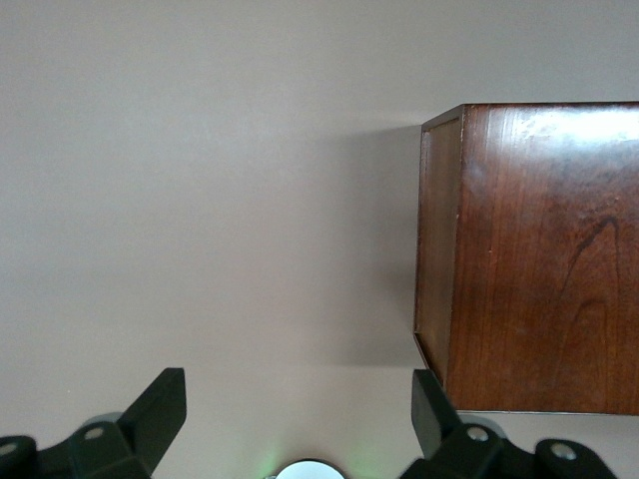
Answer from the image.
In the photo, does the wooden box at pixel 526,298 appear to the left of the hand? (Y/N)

N.

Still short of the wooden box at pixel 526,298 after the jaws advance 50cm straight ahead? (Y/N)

N.

